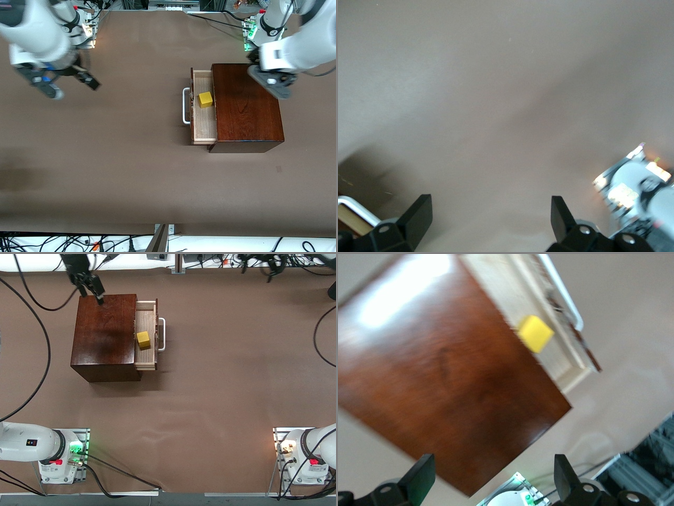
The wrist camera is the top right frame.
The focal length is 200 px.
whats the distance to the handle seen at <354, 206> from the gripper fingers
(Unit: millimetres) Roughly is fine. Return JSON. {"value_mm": 421}
